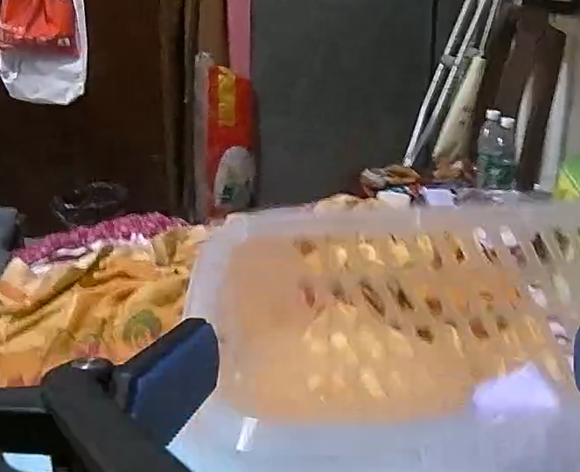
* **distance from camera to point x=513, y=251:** 35.2 centimeters
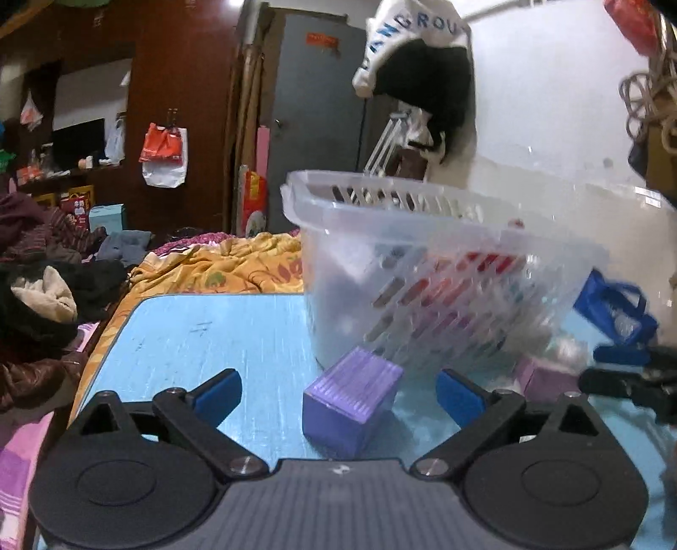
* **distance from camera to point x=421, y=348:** 22.1 centimeters
